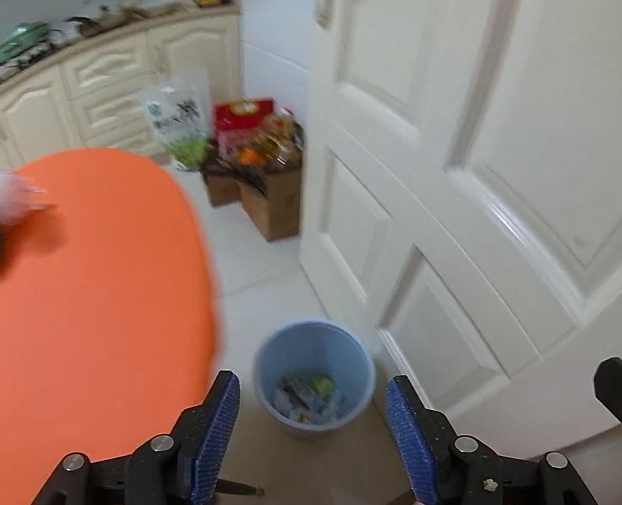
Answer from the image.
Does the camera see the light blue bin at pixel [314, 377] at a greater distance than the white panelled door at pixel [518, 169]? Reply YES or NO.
YES.
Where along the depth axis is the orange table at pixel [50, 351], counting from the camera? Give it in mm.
About 162 mm from the camera.
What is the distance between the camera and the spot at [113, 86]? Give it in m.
Maybe 1.106 m.
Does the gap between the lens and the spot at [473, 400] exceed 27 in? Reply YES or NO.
NO.
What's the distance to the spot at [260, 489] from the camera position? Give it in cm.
I'd say 65.2 cm.
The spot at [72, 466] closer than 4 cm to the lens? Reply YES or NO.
NO.
